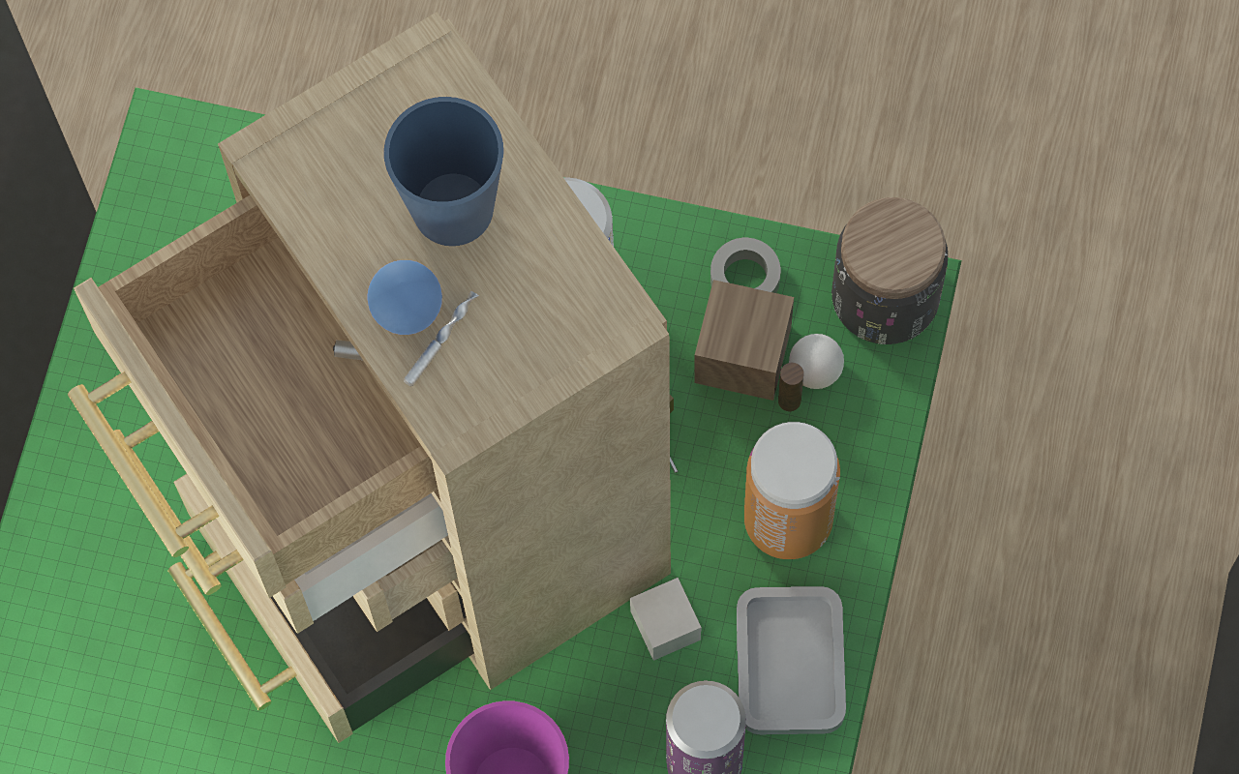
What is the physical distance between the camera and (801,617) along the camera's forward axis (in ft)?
7.749

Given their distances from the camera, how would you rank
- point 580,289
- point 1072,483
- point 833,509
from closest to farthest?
point 580,289
point 833,509
point 1072,483

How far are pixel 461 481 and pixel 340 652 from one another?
0.459m

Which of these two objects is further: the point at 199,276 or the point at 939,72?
the point at 939,72

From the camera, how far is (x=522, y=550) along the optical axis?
6.912ft

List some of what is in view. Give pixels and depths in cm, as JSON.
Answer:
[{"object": "cylinder", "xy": [791, 387], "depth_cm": 236.8}, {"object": "tray", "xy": [791, 660], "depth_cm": 235.2}]

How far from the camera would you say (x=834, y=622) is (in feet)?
7.709

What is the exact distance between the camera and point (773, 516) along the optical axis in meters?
2.286

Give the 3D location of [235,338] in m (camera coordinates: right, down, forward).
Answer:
(-0.233, -0.030, 2.020)

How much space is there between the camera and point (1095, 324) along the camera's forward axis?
3.104 metres

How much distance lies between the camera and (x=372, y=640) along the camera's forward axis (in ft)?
7.696

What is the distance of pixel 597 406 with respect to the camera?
1952mm

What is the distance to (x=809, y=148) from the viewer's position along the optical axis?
124.76 inches

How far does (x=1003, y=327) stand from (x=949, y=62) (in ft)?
0.905

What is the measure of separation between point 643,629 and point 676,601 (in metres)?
0.030

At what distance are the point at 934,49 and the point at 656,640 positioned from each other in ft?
3.435

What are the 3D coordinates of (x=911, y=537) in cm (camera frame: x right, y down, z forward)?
(26.7, 13.8, 303.7)

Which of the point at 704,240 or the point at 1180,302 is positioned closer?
the point at 704,240
